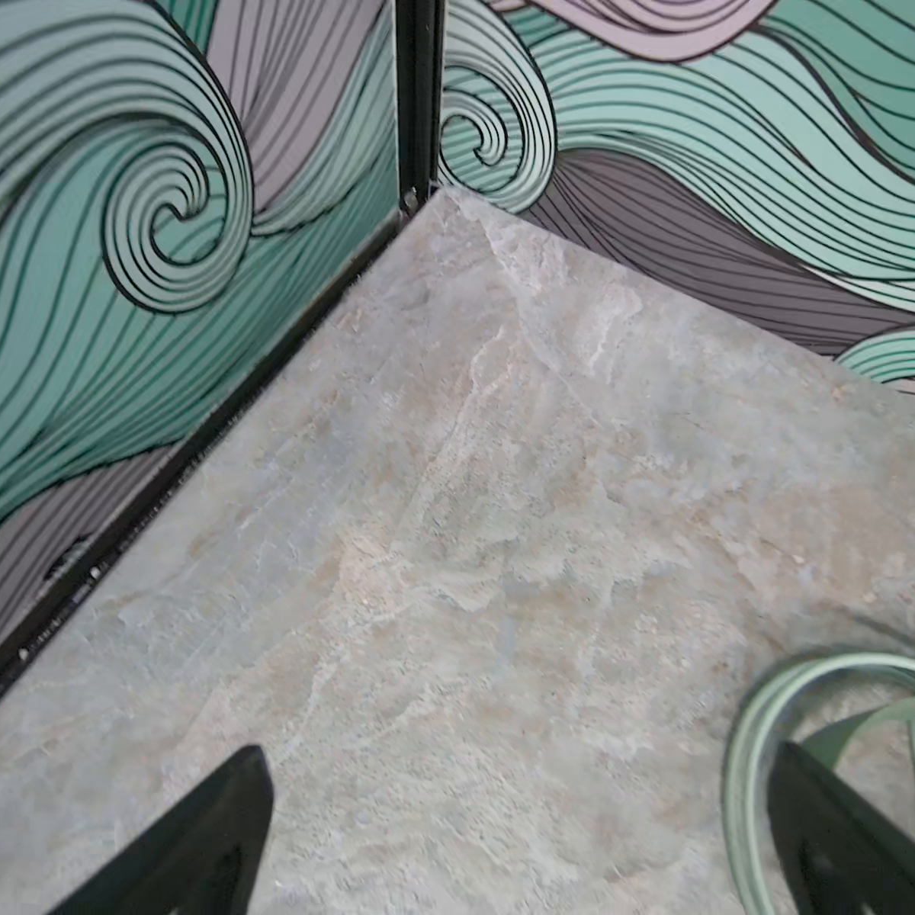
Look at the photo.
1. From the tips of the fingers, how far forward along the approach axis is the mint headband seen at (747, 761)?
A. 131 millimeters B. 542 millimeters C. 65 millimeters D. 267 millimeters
A
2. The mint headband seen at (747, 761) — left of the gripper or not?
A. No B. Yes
A
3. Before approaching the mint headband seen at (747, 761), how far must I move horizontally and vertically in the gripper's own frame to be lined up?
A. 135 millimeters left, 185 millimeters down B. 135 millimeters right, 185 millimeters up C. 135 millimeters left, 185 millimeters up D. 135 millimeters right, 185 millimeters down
D
